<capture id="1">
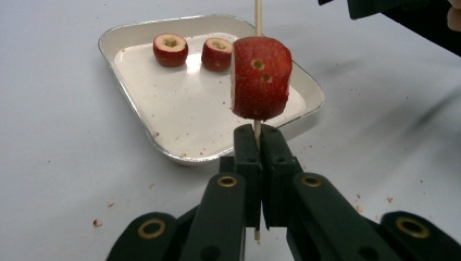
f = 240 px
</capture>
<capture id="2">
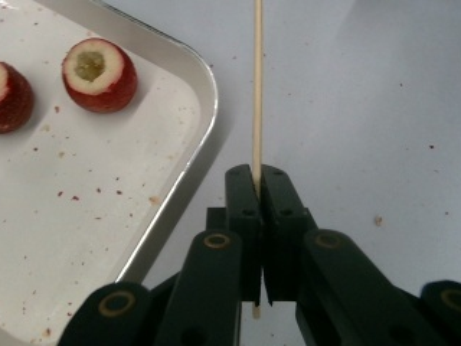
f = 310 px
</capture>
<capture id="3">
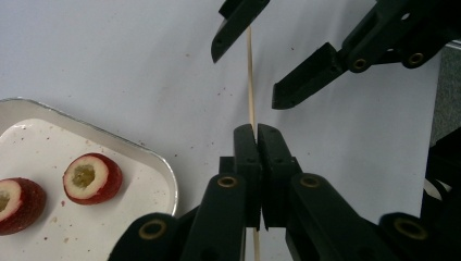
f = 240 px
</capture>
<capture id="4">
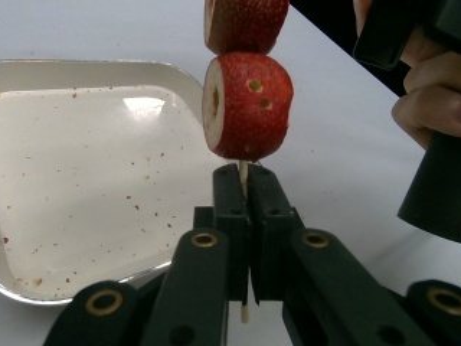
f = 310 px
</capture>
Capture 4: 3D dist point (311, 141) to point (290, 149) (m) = 0.03
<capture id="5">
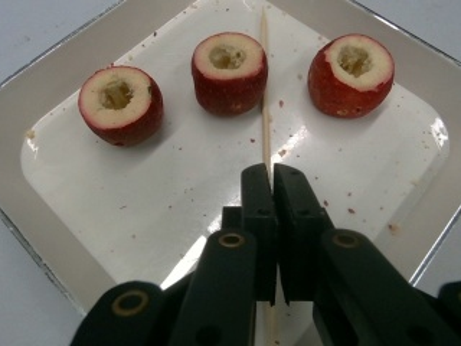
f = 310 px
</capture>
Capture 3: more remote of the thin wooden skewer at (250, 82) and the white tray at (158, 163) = thin wooden skewer
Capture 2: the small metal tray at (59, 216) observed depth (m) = 0.14
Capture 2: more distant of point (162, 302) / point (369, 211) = point (369, 211)
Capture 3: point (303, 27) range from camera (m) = 0.20
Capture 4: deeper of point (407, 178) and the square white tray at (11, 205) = point (407, 178)
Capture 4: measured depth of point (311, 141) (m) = 0.28
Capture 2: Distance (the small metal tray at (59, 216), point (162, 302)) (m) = 0.10
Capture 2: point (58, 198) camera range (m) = 0.14
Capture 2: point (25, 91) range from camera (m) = 0.13
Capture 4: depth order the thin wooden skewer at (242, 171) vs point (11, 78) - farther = point (11, 78)
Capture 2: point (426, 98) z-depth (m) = 0.15
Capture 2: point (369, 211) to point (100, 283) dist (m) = 0.12
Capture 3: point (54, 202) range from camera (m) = 0.15
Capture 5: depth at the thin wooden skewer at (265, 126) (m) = 0.12
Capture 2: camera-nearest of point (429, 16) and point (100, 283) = point (100, 283)
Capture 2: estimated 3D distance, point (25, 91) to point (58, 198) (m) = 0.05
